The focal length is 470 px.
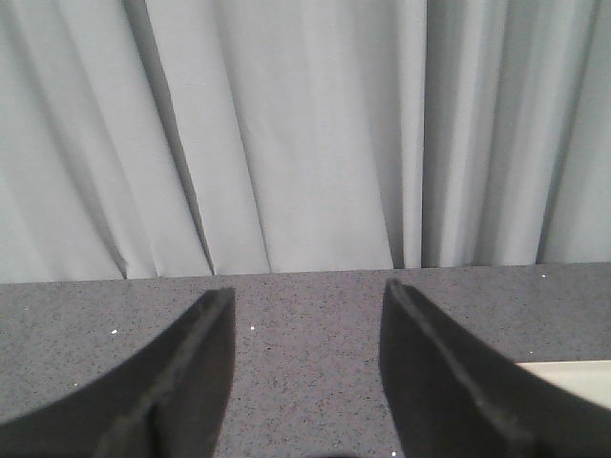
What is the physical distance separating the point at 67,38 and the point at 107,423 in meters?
0.629

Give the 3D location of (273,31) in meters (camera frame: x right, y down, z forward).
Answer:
(-0.040, -0.214, 0.573)

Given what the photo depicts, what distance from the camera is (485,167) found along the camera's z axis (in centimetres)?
67.9

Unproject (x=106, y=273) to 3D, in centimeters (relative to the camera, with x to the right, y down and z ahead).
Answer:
(-31.2, 10.3, 73.6)

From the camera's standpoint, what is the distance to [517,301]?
0.637 m

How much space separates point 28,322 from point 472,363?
28.73 inches

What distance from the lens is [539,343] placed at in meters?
0.567

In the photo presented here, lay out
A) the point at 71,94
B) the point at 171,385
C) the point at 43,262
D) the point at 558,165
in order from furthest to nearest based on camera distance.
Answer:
the point at 43,262 > the point at 558,165 > the point at 71,94 > the point at 171,385

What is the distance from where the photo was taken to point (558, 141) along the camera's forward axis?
0.641 metres

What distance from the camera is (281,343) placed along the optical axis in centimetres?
59.5

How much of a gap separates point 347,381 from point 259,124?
34.4cm

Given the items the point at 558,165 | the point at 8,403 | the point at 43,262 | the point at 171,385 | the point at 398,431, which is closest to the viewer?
the point at 171,385

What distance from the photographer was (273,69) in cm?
59.5

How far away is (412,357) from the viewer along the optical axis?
96 mm

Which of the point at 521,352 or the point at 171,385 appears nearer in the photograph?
the point at 171,385

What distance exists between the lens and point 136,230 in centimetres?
70.5

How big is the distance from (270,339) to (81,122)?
1.254ft

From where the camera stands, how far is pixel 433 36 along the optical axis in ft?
1.938

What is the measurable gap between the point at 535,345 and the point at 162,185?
520 millimetres

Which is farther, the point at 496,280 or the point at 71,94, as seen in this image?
the point at 496,280

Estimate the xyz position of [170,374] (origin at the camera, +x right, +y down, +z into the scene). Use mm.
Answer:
(-22, 27, 76)

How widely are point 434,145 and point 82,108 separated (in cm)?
47.8
